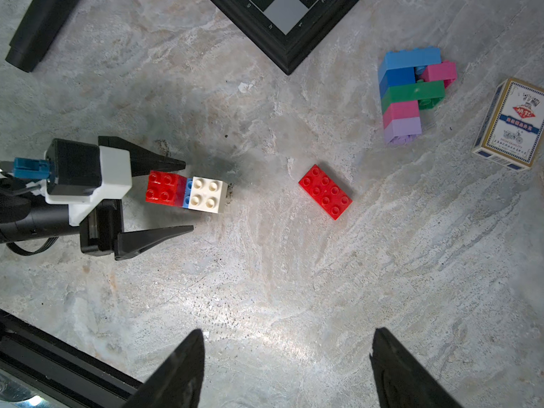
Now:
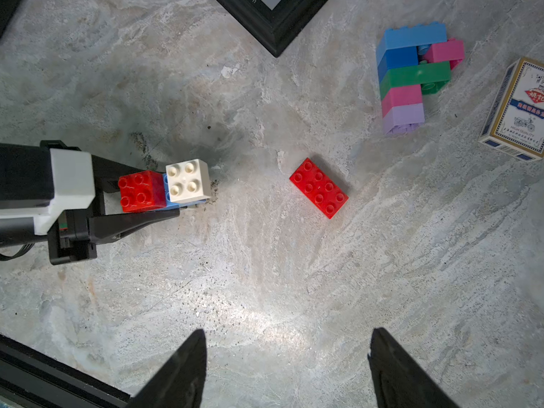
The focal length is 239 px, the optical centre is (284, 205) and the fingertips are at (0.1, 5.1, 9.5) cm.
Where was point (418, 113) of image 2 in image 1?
[416, 125]
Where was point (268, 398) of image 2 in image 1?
[274, 390]
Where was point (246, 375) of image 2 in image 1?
[254, 367]
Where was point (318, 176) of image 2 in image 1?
[325, 181]
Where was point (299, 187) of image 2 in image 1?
[308, 191]
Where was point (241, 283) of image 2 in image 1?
[251, 279]
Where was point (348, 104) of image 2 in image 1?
[352, 117]
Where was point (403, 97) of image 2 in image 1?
[402, 111]
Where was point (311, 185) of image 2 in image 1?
[318, 189]
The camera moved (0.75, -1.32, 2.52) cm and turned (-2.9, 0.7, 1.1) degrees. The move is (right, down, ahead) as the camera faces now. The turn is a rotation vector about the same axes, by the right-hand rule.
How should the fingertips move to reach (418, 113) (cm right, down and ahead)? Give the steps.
Same point in image 1: (416, 125)
Lens distortion: small
Without the rotation = (416, 125) rotated by (2.9, -0.7, -1.1) degrees = (413, 109)
Shift in x = 413 − 418 = -5 px, too small to triangulate
Depth ≈ 24.9 cm
Right of the camera ≈ 14.0 cm
Down from the camera ≈ -8.9 cm
From the fingertips = (right, down, depth) − fingertips = (14.0, -8.9, 24.9) − (0.1, 5.1, 9.5) = (13.9, -14.0, 15.4) cm
Is that point where the fingertips would close? no
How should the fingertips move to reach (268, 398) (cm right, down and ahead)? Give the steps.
Same point in image 1: (274, 390)
Lens distortion: small
Without the rotation = (274, 390) rotated by (2.9, -0.7, -1.1) degrees = (275, 372)
Shift in y = 372 − 398 = -26 px
Pixels from centre = 372 − 205 = 167 px
Depth = (focal length × move down − pixels from centre × move ahead) ÷ shift = (239 × (-1.32) − 167 × 2.52) ÷ (-26) = (-315.48 − 420.84) ÷ (-26) = -736.32 ÷ (-26) = 28.3 cm
Right of the camera ≈ -2.0 cm
Down from the camera ≈ 21.5 cm
From the fingertips = (right, down, depth) − fingertips = (-2.0, 21.5, 28.3) − (0.1, 5.1, 9.5) = (-2.1, 16.4, 18.8) cm
Is that point where the fingertips would close? no
